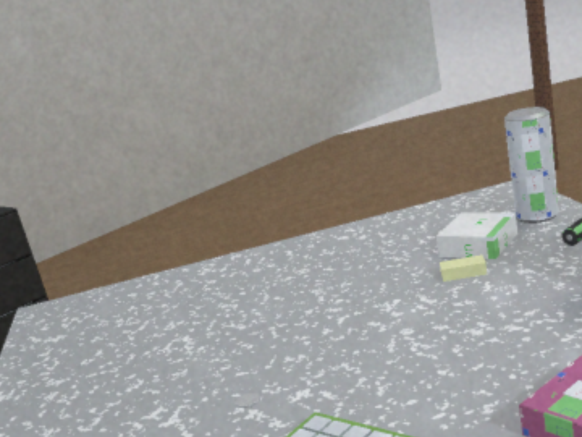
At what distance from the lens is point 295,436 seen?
584mm

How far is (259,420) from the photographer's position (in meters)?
0.650

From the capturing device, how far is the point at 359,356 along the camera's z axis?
717mm

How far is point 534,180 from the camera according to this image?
0.927 metres

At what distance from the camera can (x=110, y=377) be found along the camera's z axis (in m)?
0.789

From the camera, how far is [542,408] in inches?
20.79

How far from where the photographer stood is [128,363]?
32.01 inches

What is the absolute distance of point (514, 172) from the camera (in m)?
0.941
